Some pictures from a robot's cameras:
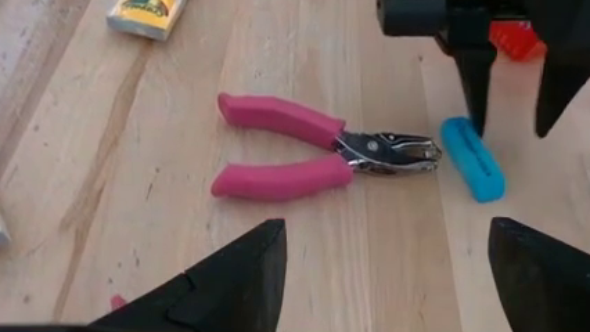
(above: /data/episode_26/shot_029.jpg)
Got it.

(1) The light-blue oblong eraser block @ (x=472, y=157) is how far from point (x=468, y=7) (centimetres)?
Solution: 9.0
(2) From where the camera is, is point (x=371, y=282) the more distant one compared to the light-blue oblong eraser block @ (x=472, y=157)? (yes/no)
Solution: No.
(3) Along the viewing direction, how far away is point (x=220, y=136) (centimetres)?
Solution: 26.6
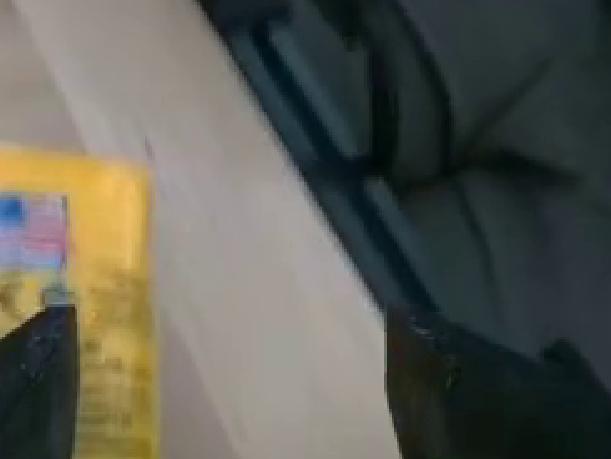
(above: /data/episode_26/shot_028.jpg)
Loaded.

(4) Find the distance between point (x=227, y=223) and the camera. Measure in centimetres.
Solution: 18.3
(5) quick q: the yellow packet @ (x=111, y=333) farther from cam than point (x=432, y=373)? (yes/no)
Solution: Yes.
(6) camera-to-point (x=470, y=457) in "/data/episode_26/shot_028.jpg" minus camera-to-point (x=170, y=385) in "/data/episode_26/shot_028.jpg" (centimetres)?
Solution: -6.9
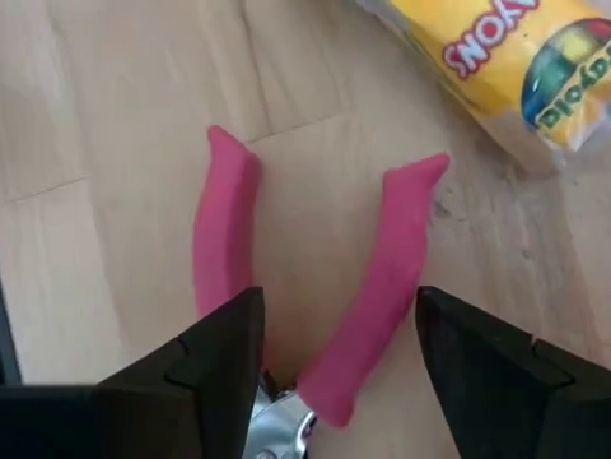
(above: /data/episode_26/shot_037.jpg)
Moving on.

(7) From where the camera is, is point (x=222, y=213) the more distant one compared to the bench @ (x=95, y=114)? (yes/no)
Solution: No.
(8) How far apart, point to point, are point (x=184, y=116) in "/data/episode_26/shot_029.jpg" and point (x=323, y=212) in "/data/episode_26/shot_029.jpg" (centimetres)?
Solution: 9.9
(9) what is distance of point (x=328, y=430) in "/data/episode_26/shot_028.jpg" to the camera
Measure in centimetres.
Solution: 17.0
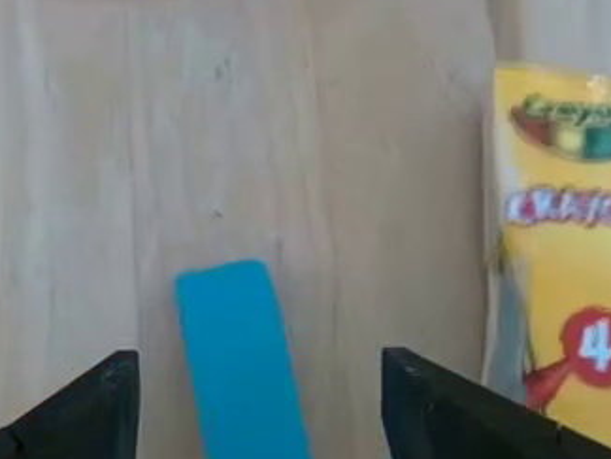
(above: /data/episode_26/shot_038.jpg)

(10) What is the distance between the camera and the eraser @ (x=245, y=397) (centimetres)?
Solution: 13.1
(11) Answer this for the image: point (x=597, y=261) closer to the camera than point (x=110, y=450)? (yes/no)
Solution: No.
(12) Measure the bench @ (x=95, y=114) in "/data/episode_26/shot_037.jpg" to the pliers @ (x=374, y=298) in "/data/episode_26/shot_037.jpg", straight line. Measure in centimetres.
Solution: 10.5
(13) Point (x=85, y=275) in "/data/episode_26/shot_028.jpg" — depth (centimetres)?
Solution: 13.1
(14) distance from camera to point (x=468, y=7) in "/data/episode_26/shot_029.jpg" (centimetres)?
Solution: 23.0
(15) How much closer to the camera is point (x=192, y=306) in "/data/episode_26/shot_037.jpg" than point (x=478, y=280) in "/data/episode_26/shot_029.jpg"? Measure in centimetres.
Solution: 10.6
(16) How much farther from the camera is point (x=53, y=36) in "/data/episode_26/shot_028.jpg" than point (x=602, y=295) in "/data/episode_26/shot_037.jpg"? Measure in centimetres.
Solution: 8.0
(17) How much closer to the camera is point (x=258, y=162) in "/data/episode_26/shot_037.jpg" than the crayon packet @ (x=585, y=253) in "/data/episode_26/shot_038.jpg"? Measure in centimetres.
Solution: 2.2
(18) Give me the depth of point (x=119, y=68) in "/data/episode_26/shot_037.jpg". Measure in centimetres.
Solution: 13.1
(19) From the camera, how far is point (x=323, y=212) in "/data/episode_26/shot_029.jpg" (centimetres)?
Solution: 24.6
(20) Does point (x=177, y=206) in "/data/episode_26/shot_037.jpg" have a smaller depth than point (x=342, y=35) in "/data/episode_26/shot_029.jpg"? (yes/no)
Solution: Yes.
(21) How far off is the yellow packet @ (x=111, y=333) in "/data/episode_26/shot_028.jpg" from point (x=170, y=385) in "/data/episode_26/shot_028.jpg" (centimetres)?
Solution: 3.2
